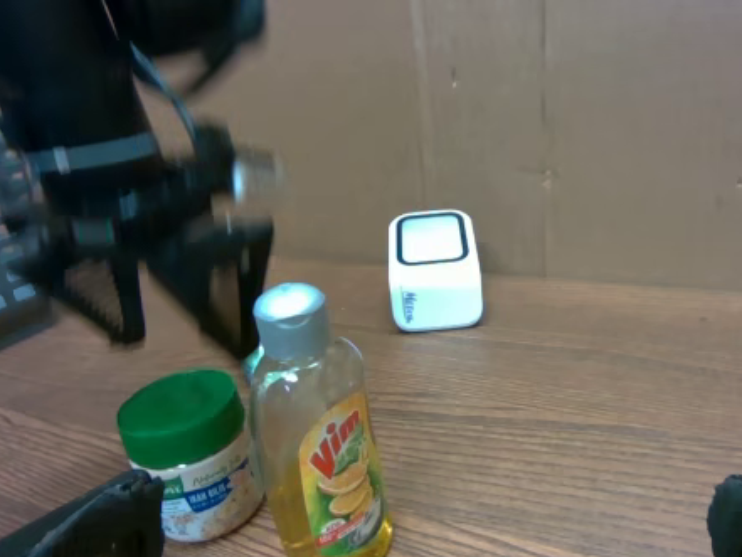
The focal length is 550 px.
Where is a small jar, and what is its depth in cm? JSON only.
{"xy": [184, 438], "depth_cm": 29.3}
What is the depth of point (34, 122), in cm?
23.7
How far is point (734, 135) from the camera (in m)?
0.514
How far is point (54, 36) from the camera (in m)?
0.228
